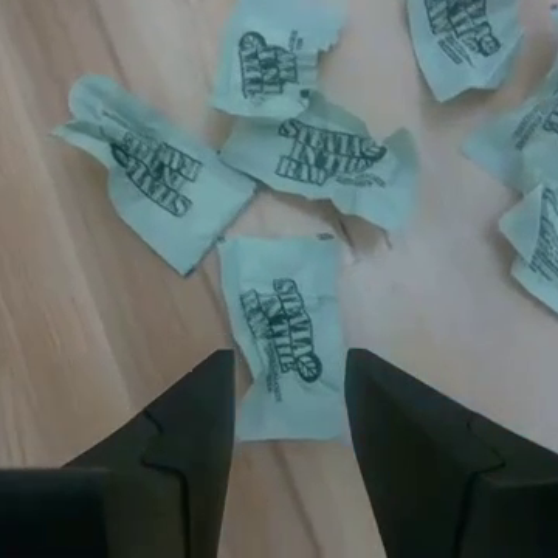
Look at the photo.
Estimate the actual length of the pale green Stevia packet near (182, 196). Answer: 5.8 cm
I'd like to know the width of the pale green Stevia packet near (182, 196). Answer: 3.1 cm
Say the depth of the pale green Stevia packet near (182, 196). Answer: 15.4 cm
